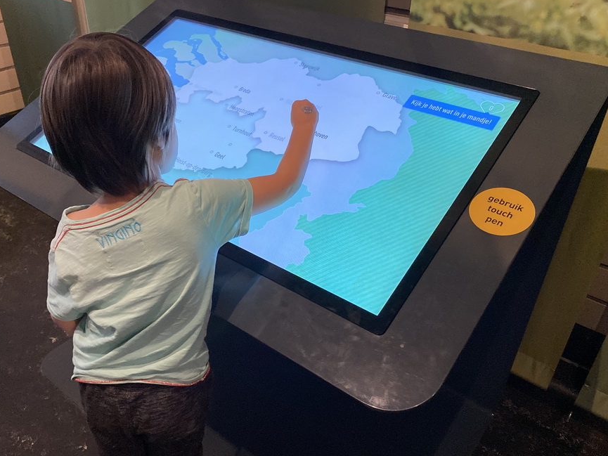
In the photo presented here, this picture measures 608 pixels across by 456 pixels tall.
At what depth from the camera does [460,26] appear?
4.15ft

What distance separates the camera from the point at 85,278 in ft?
2.68

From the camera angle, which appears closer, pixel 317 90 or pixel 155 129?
pixel 155 129

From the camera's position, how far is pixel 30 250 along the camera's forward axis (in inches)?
86.7

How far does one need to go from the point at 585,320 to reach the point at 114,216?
58.1 inches

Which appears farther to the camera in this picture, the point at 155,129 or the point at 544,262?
the point at 544,262

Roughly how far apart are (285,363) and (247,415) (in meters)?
0.23

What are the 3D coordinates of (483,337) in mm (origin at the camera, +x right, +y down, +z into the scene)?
(379, 233, 1125)

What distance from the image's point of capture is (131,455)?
3.31ft

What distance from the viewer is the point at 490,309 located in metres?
0.91

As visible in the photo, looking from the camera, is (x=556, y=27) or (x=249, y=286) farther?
(x=556, y=27)

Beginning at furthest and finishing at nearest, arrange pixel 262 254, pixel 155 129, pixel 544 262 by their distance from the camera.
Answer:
pixel 544 262
pixel 262 254
pixel 155 129

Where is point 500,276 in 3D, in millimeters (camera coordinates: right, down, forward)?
(295, 73, 801)

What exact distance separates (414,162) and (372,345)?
36 cm

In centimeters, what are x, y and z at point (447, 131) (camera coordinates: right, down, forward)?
(26, -17, 97)

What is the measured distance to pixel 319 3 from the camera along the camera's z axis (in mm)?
1446

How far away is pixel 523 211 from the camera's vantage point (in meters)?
0.84

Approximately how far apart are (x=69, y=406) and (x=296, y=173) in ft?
3.66

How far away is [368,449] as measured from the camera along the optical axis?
135 cm

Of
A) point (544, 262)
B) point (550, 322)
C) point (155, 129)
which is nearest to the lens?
point (155, 129)

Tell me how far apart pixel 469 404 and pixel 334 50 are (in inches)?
37.9

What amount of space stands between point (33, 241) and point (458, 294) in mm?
2040

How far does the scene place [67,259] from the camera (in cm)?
82
